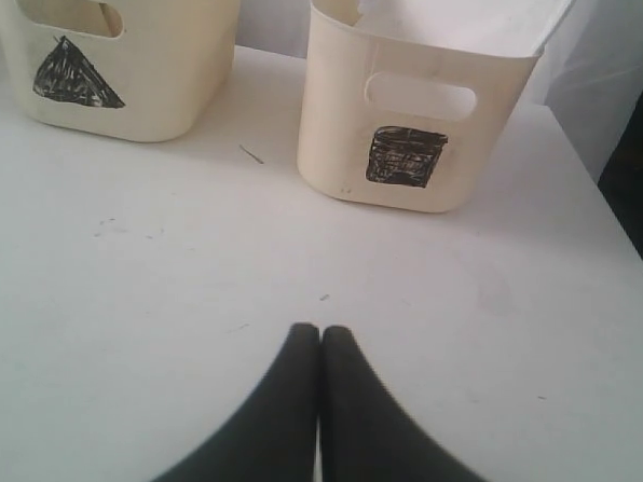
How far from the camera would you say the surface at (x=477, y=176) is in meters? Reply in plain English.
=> About 0.439 meters from the camera.
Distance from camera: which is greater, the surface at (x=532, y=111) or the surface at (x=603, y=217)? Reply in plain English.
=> The surface at (x=532, y=111) is deeper.
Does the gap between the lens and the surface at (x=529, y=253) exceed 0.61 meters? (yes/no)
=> No.
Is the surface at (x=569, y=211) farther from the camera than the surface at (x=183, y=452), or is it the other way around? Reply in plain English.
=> The surface at (x=569, y=211), I'd say.
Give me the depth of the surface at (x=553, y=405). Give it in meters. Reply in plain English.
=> The surface at (x=553, y=405) sits about 0.326 meters away.
